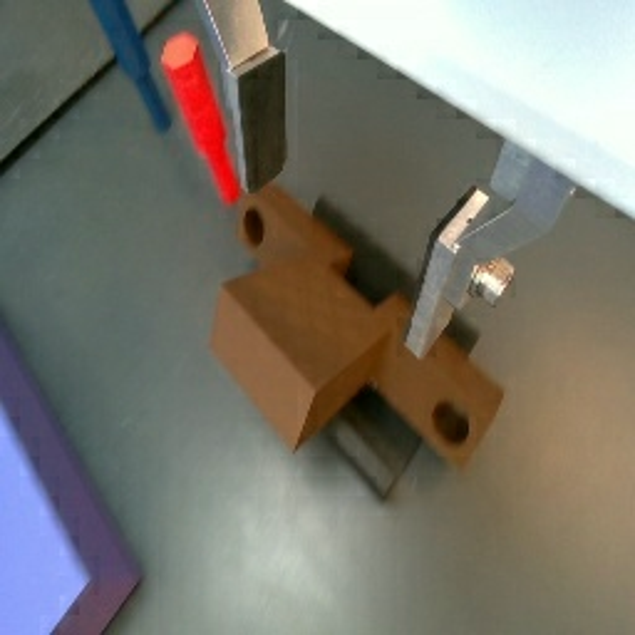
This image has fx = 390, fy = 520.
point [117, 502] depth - 0.248 meters
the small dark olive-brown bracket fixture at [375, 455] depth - 0.192 meters
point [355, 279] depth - 0.254 meters
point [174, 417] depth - 0.261 meters
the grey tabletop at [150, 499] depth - 0.245 meters
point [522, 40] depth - 0.061 meters
